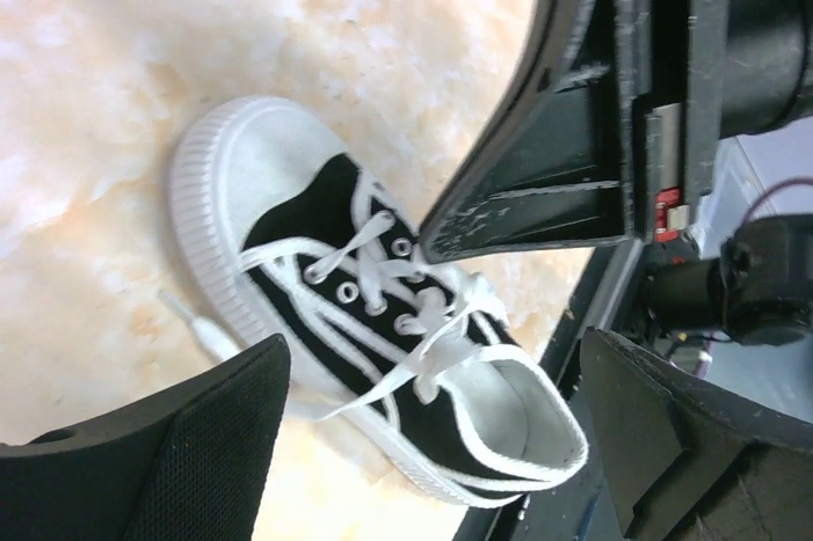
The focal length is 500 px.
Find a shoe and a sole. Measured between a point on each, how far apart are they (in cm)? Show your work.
Shoe: pixel (295, 232), depth ≈ 21.7 cm
Sole: pixel (244, 309), depth ≈ 21.5 cm
Difference across the image ≈ 4.0 cm
Depth difference = 21.7 - 21.5 = 0.2 cm
Total distance = sqrt(difference across the image^2 + depth difference^2) = sqrt(4.0^2 + 0.2^2) = 4.0 cm
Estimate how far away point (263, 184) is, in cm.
21.2
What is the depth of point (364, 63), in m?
0.303
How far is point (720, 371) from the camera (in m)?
0.518
